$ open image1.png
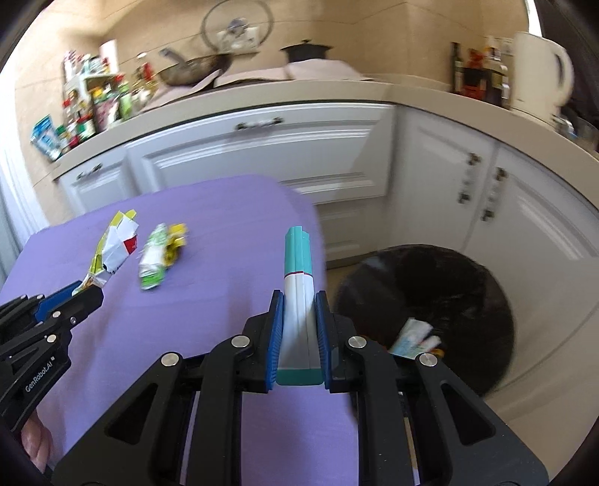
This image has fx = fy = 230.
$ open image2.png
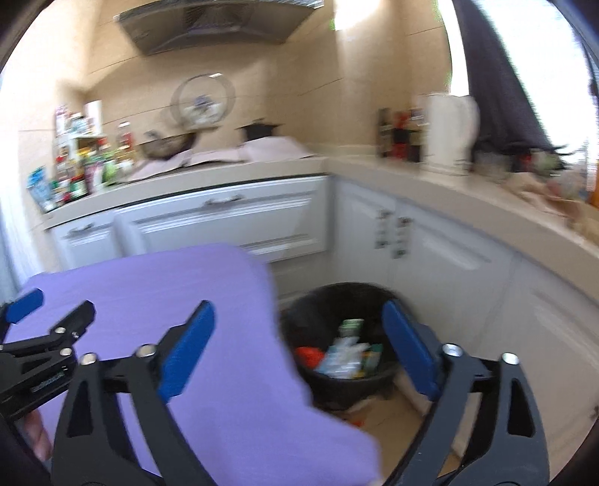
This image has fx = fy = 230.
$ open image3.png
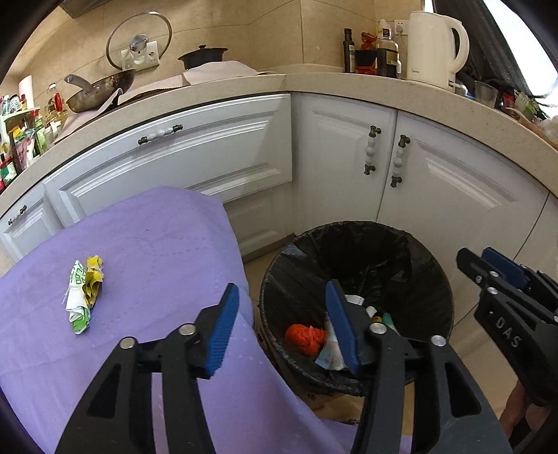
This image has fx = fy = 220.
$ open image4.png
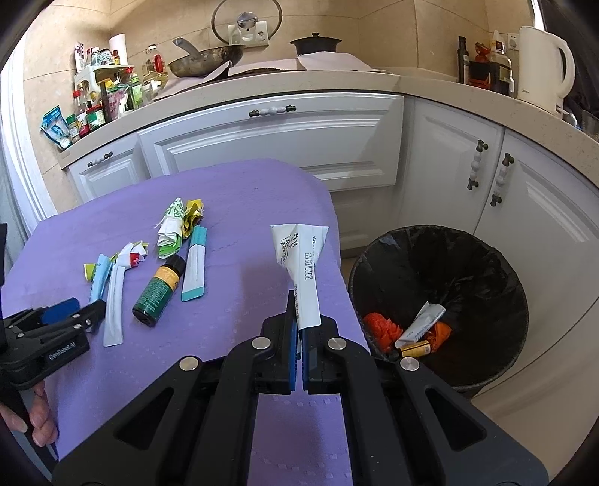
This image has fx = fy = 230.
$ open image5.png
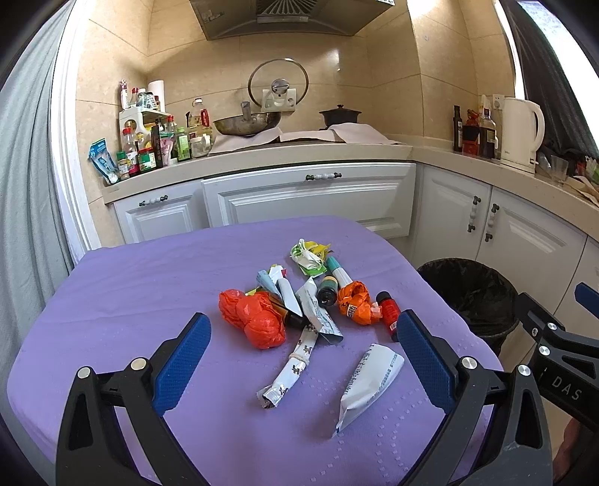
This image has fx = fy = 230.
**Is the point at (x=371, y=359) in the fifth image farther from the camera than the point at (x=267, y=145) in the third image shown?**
Nope.

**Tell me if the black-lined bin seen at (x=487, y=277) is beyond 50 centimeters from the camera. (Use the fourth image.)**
Nope.

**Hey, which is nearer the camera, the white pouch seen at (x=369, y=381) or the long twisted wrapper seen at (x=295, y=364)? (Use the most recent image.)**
The white pouch.

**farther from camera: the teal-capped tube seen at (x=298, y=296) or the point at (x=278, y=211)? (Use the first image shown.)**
The point at (x=278, y=211).

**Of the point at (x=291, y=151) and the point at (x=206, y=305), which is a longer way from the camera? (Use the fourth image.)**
The point at (x=291, y=151).

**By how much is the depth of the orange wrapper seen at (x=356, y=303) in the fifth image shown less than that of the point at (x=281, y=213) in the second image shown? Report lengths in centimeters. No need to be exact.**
57 centimeters.

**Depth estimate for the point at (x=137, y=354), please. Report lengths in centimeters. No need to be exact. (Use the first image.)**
15 centimeters.

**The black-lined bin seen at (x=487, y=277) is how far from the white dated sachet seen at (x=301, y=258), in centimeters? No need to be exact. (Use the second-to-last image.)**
35 centimeters.

